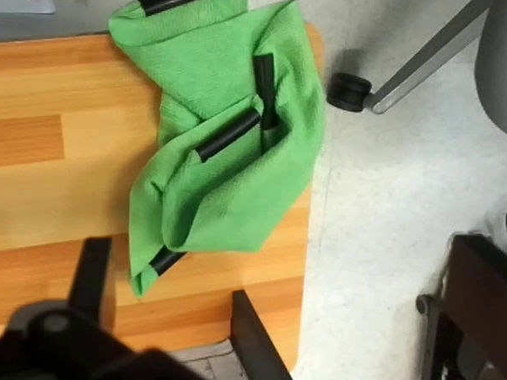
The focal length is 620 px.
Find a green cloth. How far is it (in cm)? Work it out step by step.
Location: (211, 205)
Endpoints: (158, 136), (323, 121)
Size in the image = √((323 − 158)² + (136 − 121)²) = 166 px
Physical size ≈ 10.7 cm
Depth = focal length × physical size ÷ size in the image = 620 × 10.7 ÷ 166 = 40.0 cm
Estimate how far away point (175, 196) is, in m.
0.399
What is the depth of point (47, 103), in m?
0.390
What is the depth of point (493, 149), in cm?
118.6
